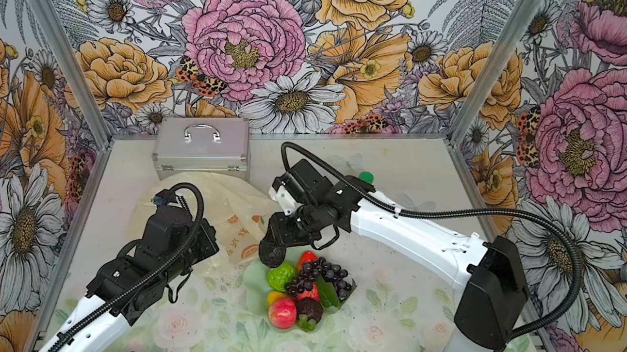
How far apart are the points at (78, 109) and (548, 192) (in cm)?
129.8
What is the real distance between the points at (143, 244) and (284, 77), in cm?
72.4
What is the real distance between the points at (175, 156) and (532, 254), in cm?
95.2
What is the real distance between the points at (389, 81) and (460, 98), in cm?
25.0
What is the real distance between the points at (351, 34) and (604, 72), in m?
0.554
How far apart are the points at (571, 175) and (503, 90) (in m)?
0.330
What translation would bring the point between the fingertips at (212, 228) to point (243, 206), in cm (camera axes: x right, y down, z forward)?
5.7, -3.3, 12.9
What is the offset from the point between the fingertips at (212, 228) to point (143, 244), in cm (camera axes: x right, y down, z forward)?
-7.2, -1.0, -21.4
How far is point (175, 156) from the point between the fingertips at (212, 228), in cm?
30.8
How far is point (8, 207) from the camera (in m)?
0.817
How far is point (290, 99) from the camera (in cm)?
117.3
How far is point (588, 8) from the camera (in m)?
0.777
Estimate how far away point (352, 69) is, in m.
1.099
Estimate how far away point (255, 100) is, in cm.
116.9
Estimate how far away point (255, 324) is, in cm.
85.1
